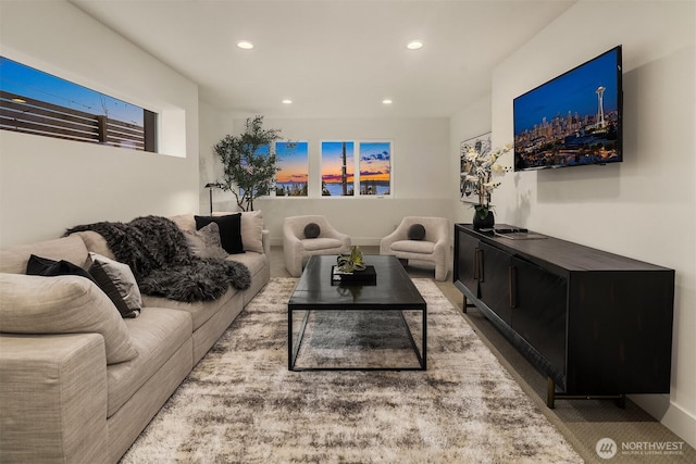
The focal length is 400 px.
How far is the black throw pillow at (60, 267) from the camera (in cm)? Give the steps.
Endpoints: (25, 270), (93, 278)
True size ~ 35.4 cm
Size in pixels = sqrt((93 - 25)**2 + (278 - 270)**2) = 68 px
Distance = focal length * true size / size in pixels = 400 * 35.4 / 68 = 208.2 cm
